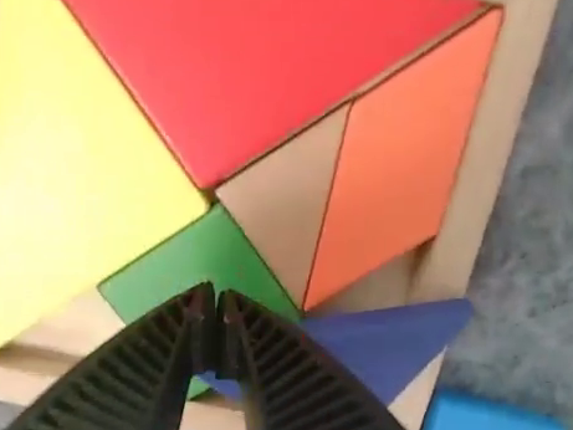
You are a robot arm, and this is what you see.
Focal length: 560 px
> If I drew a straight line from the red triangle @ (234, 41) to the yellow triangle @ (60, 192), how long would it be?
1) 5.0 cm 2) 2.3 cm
1)
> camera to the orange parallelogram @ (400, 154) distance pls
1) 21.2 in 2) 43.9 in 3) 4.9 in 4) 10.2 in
3)
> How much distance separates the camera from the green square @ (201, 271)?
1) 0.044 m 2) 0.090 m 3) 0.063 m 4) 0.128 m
4)
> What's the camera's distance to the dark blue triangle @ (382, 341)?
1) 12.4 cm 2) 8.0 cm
1)
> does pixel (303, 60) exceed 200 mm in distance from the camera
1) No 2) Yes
1)
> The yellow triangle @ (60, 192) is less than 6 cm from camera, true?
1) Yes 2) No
2)
